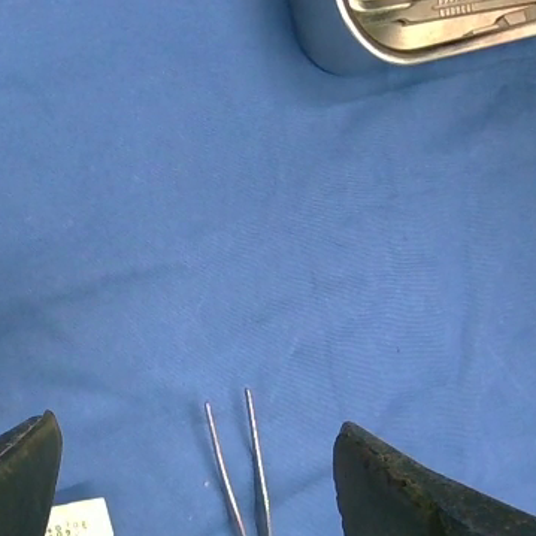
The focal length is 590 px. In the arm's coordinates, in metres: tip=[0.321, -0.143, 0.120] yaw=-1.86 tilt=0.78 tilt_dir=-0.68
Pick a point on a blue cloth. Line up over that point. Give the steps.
Blue cloth: at (112, 212)
Spot straight below the gripper: (112, 366)
Error right in the picture ≈ 0.001 m
Error up in the picture ≈ 0.062 m
Picture right, in the arm's axes = (cos(yaw), sin(yaw)) = (cos(-1.86), sin(-1.86)) = (-0.285, -0.958)
Picture up, in the arm's axes = (-sin(yaw), cos(yaw)) = (0.958, -0.285)
Move = error right × picture right + error up × picture up = 0.001 × (-0.285, -0.958) + 0.062 × (0.958, -0.285) = (0.059, -0.019) m
Goal = tip + move = (0.321, -0.143) + (0.059, -0.019) = (0.380, -0.162) m
Distance to move = √(0.059² + (-0.019)²) = 0.062 m
Lined up before the move (within 0.02 m)? 0.062 ≥ 0.02, so no
